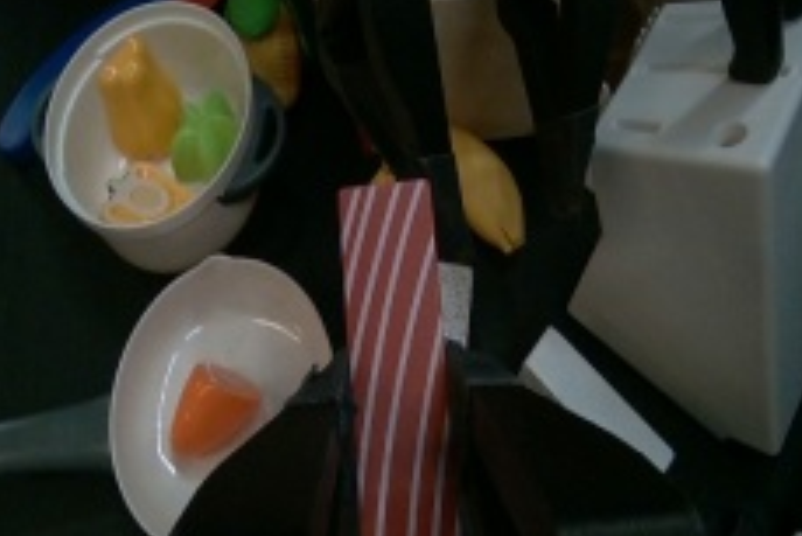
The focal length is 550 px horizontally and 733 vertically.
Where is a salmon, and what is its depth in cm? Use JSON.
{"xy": [397, 397], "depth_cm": 12.6}
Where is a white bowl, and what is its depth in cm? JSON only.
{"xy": [253, 317], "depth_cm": 29.9}
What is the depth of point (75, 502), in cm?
28.4
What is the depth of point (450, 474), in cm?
12.6
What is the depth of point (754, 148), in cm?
17.0
